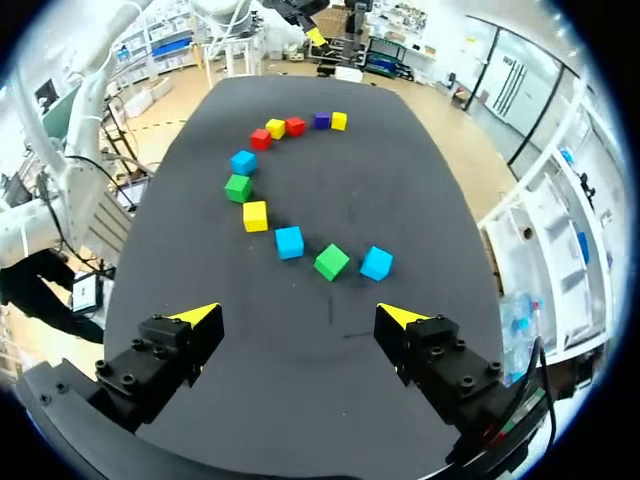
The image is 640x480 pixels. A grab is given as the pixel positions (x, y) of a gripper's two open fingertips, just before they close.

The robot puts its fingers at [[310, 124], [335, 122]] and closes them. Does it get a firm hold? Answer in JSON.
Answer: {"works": false, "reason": "blocked"}

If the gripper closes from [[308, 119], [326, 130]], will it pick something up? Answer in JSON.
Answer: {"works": true}

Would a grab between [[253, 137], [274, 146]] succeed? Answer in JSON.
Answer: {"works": true}

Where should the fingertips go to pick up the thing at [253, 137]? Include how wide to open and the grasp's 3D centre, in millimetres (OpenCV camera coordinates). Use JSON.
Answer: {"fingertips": [[247, 138], [279, 144]], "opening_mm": 72, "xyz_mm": [-84, -182, 388]}

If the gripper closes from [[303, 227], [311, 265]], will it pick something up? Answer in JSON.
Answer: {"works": false, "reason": "blocked"}

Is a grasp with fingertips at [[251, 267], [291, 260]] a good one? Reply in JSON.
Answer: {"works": false, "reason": "finger_hits_object"}

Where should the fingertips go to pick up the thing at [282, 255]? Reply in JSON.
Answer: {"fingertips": [[269, 249], [308, 243]]}

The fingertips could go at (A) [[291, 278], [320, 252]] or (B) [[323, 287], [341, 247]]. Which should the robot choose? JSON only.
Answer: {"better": "B", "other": "finger_hits_object"}

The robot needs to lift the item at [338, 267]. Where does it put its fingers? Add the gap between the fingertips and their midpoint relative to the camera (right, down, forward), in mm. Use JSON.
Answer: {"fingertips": [[315, 252], [345, 279]], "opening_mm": 53, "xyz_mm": [32, 43, 273]}

